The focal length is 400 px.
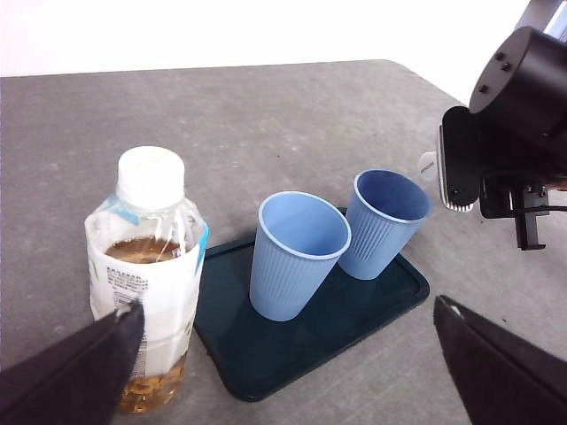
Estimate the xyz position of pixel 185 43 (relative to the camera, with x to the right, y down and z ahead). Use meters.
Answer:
(-0.187, -0.303, 0.721)

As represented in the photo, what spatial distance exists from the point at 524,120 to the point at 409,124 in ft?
1.88

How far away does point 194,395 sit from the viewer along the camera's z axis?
327 millimetres

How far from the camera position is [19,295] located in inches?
13.85

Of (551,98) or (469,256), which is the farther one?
(469,256)

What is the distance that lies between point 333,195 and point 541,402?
507mm

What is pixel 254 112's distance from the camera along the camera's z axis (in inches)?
27.62

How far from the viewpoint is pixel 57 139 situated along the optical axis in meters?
0.52

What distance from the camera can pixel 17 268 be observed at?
14.57 inches

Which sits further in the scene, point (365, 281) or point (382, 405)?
point (365, 281)

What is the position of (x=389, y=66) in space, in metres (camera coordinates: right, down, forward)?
(0.262, -0.388, 1.069)

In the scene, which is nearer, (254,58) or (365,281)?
(365,281)

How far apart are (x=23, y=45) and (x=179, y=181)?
1.778ft

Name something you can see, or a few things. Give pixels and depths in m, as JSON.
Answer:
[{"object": "pale tea bottle", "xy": [146, 275], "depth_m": 0.204}]

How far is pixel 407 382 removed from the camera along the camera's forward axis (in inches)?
15.14

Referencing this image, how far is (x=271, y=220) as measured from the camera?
37.4cm

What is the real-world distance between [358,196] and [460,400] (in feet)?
0.71

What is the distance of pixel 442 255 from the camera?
541mm
